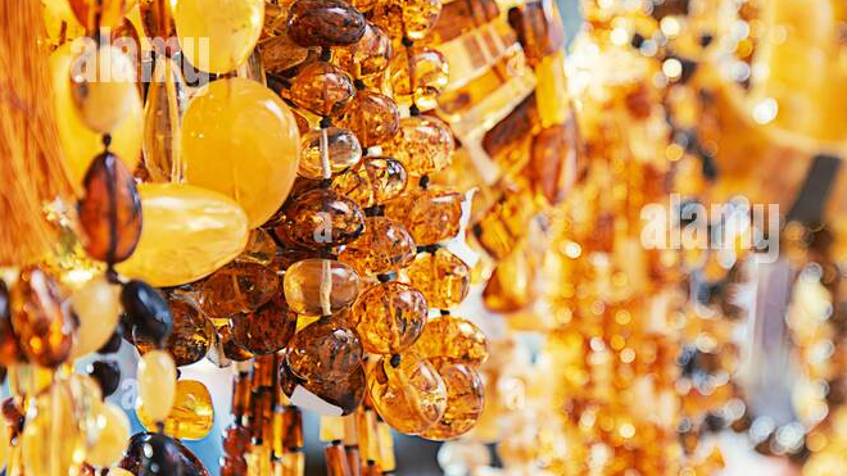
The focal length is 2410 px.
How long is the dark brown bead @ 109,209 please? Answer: Probably 2.3 centimetres.
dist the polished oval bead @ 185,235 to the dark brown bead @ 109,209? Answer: I get 3.2 centimetres.
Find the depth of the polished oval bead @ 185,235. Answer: Looks like 52.9 centimetres.
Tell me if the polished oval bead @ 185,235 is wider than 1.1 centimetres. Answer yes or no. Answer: Yes
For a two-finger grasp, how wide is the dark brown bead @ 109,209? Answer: 1.3 centimetres wide.
